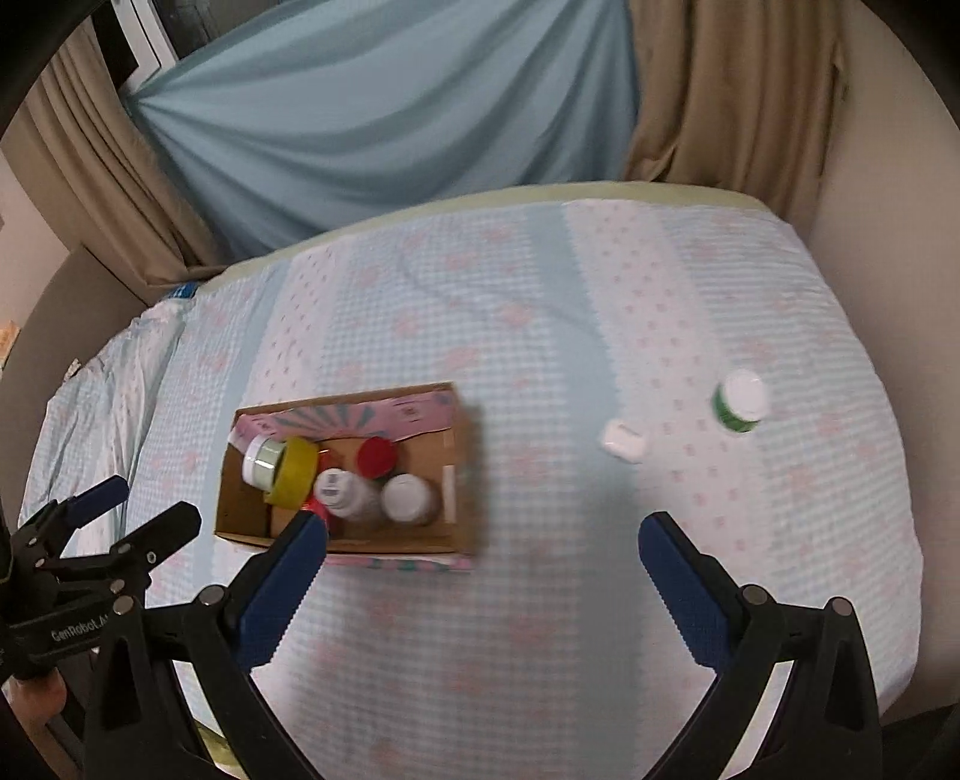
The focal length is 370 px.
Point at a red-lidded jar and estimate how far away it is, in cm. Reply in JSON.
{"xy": [377, 456], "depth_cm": 40.2}
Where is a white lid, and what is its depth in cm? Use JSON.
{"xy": [740, 399], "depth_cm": 33.0}
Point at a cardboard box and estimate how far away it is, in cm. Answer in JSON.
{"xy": [460, 474], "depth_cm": 34.6}
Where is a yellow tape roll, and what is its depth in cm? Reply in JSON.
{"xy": [294, 471], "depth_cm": 37.7}
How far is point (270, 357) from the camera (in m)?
0.567
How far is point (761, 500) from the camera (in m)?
0.317
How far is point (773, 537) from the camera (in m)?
0.294
